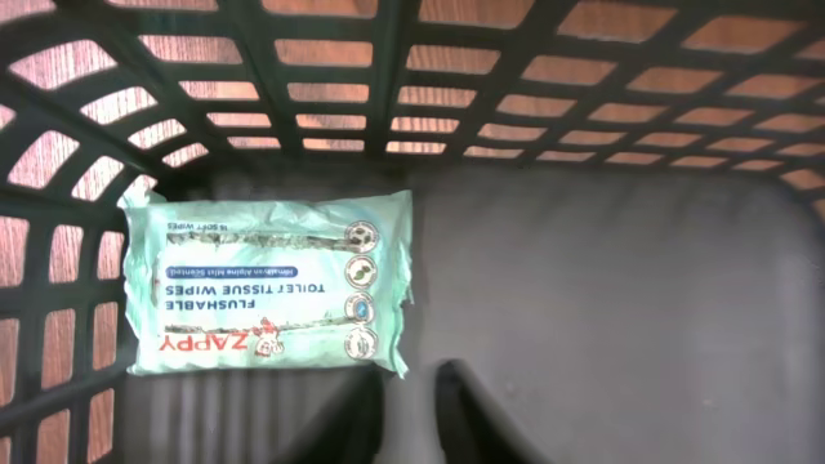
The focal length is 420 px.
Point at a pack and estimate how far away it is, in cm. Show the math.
Location: (267, 281)
Edges: (125, 282), (409, 282)
Size in the image = 409 − 125 = 284 px
True size ≈ 11.3 cm
Distance = focal length × true size ÷ size in the image = 420 × 11.3 ÷ 284 = 16.7 cm
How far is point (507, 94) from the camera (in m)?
0.140
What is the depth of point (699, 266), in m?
0.228
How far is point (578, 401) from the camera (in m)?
0.214
